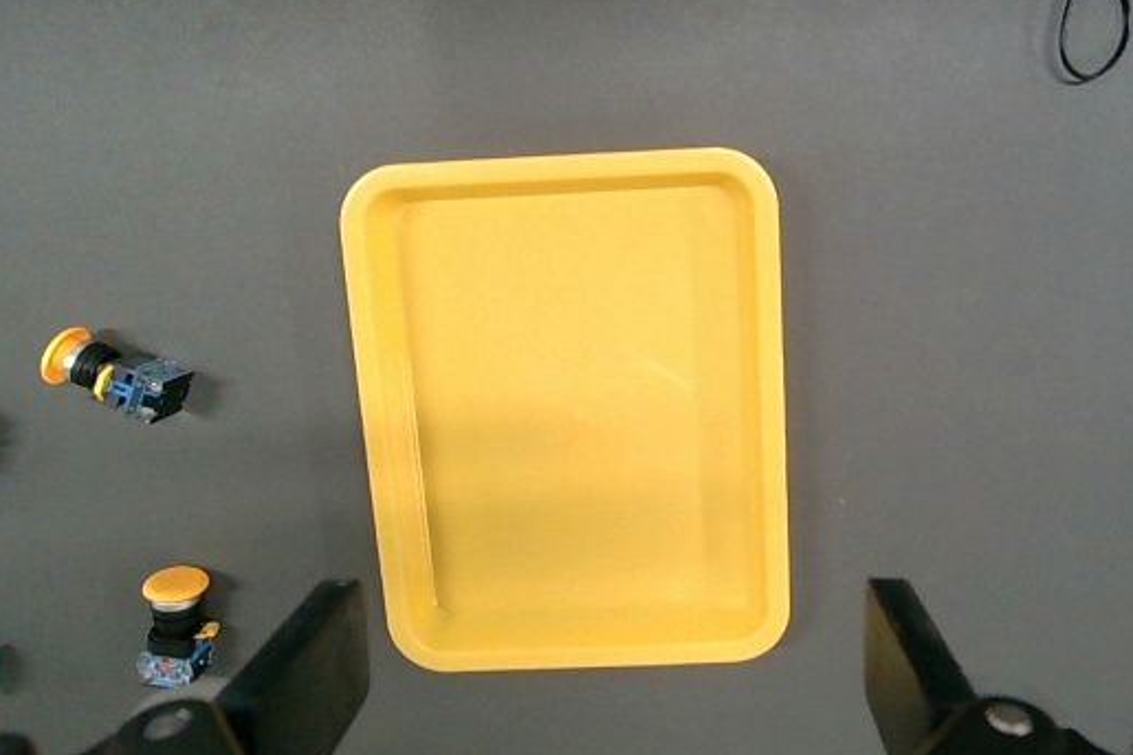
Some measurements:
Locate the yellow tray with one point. x=566, y=406
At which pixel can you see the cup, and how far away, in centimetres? No cup visible
